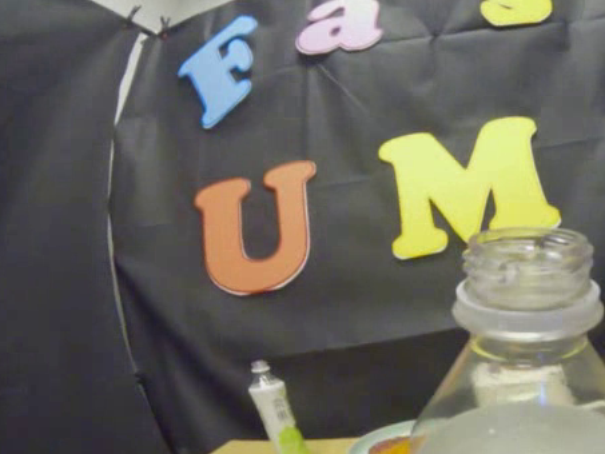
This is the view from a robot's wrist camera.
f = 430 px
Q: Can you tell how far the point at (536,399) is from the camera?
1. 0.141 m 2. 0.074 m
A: 2
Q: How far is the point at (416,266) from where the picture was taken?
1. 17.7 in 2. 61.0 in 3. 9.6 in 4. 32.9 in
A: 4
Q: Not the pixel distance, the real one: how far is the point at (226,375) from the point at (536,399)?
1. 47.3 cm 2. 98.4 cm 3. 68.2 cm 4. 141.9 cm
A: 2
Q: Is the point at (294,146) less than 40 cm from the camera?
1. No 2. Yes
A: 1
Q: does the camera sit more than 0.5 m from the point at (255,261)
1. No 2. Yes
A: 2
